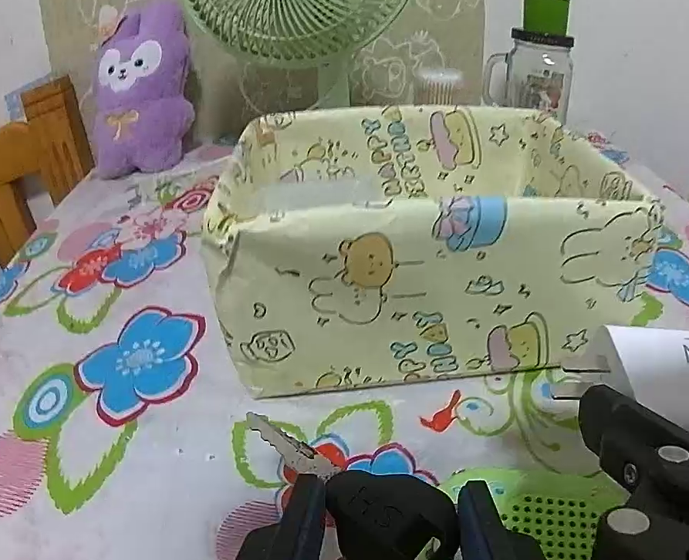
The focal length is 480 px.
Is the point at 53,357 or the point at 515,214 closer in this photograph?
the point at 515,214

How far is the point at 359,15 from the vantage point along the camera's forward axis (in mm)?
377

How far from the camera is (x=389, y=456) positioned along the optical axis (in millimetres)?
196

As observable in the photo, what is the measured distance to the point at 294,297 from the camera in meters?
0.189

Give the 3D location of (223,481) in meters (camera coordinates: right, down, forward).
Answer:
(-0.056, 0.087, 0.192)

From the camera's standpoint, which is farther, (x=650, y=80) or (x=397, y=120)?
(x=650, y=80)

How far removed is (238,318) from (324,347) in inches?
1.58

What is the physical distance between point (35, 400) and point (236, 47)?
347mm

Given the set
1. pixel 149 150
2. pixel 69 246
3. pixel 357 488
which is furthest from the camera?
pixel 149 150

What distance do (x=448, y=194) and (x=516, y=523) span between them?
0.743 feet

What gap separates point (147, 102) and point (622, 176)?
0.500 meters

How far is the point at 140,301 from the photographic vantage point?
31.4cm

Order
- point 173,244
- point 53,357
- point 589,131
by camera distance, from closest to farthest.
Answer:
point 53,357, point 173,244, point 589,131

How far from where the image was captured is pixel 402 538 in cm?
10.3

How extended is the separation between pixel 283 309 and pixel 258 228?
39 millimetres

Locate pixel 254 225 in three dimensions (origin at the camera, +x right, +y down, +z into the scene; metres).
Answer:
(-0.032, -0.020, 0.167)

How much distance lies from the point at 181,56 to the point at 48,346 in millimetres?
388

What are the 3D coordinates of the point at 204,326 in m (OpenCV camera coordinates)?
(-0.086, 0.027, 0.283)

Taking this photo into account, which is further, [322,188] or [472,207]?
[322,188]

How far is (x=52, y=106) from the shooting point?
1.752ft

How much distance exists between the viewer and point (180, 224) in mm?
404

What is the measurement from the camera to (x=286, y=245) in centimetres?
17.2

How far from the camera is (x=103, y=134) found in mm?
515
